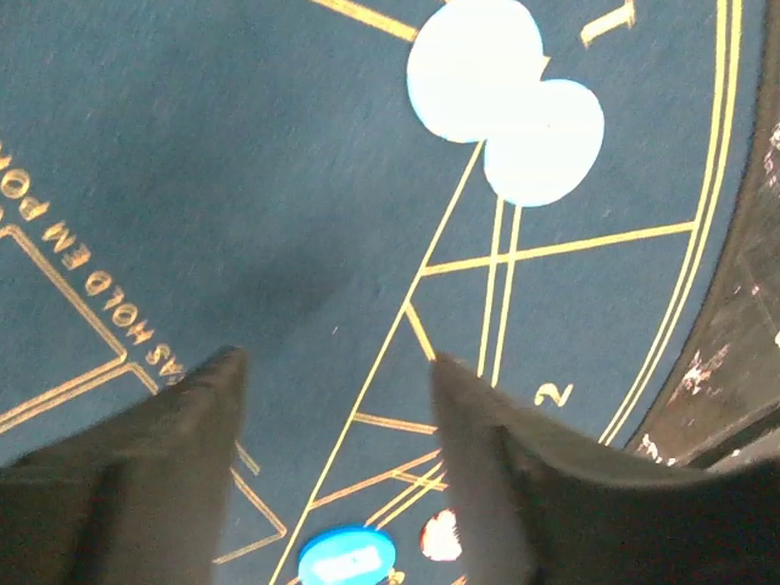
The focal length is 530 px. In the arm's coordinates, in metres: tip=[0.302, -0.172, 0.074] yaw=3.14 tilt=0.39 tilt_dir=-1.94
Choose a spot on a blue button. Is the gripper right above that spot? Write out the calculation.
Blue button: at (349, 556)
Going straight down, the gripper lands at: (317, 281)
Error right in the picture ≈ 0.013 m
Error up in the picture ≈ -0.158 m
Picture right, in the arm's axes = (cos(yaw), sin(yaw)) = (cos(3.14), sin(3.14)) = (-1.000, 0.002)
Picture up, in the arm's axes = (-sin(yaw), cos(yaw)) = (-0.002, -1.000)
Move = error right · picture right + error up · picture up = 0.013 · (-1.000, 0.002) + (-0.158) · (-0.002, -1.000) = (-0.013, 0.158) m
New position = tip + move = (0.302, -0.172) + (-0.013, 0.158) = (0.289, -0.014) m
Length of the move = √((-0.013)² + 0.158²) = 0.159 m
Lined up (within 0.02 m)? 0.159 ≥ 0.02, so no
